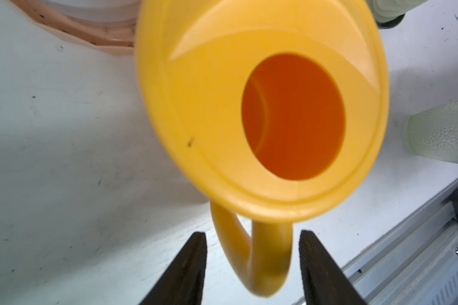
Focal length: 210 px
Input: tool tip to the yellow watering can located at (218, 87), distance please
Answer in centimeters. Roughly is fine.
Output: 7
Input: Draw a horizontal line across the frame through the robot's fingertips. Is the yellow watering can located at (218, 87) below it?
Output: no
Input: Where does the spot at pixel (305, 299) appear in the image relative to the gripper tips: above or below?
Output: below
